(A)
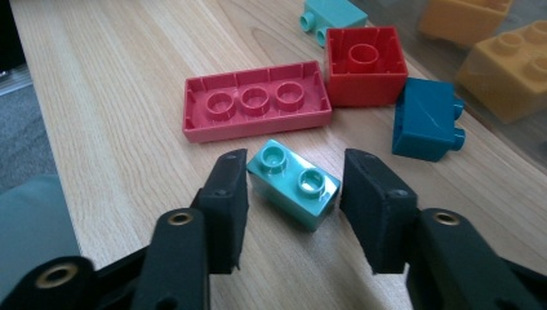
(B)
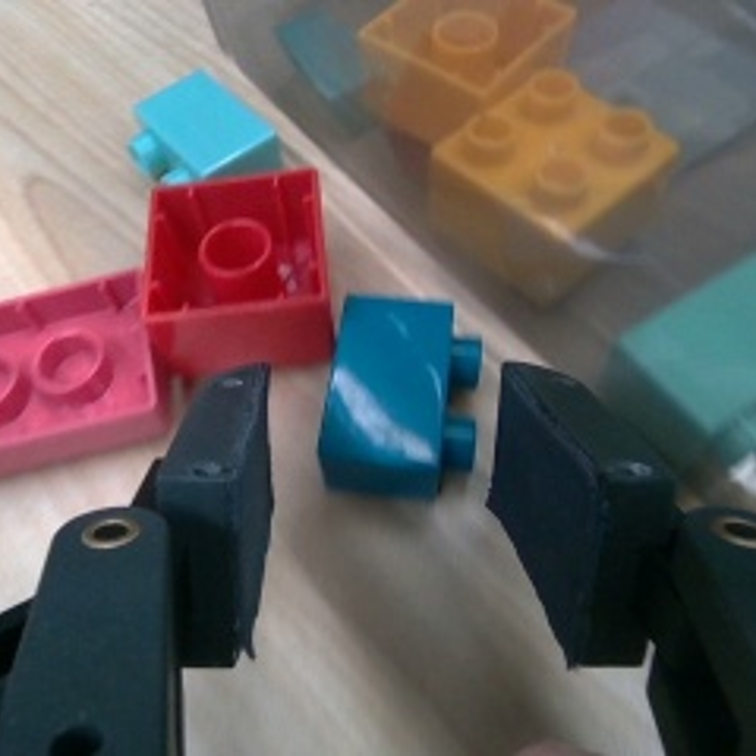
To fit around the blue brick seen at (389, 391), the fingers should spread 2.0 cm.
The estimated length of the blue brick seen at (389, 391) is 3.4 cm.
